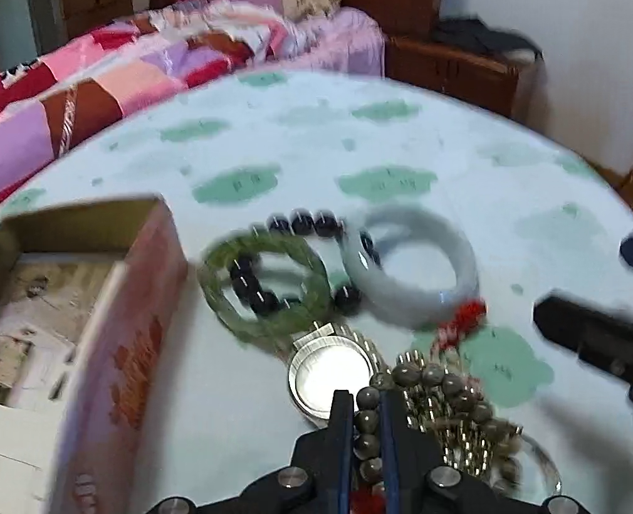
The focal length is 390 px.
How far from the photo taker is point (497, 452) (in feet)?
0.378

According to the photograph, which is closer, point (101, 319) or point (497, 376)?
point (101, 319)

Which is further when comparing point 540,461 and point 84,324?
point 84,324

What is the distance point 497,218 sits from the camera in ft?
0.747

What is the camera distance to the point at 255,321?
0.168m

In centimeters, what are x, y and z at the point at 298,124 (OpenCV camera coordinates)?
(-1.9, -12.0, 33.4)

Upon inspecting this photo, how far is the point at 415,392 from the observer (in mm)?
134

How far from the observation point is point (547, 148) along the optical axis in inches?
11.47

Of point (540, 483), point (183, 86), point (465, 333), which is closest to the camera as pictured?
point (540, 483)

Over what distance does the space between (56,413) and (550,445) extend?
0.222 metres

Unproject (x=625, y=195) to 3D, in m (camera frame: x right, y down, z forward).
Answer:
(0.744, -0.179, 0.717)

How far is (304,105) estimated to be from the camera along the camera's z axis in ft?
1.194

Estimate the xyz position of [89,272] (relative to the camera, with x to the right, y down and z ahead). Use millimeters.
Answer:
(-144, 6, 214)

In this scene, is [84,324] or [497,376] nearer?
[497,376]

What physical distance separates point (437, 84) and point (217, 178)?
4.182 feet

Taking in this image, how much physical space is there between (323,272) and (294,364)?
45 millimetres

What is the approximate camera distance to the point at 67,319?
18.6 centimetres

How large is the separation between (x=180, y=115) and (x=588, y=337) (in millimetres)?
403

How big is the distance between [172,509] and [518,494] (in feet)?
0.396

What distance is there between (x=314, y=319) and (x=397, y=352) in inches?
1.59

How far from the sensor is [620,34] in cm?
97.2

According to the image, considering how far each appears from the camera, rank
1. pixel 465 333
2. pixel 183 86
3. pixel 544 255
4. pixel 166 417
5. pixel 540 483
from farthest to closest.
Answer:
1. pixel 183 86
2. pixel 544 255
3. pixel 465 333
4. pixel 166 417
5. pixel 540 483

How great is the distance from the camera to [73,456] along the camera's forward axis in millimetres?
93
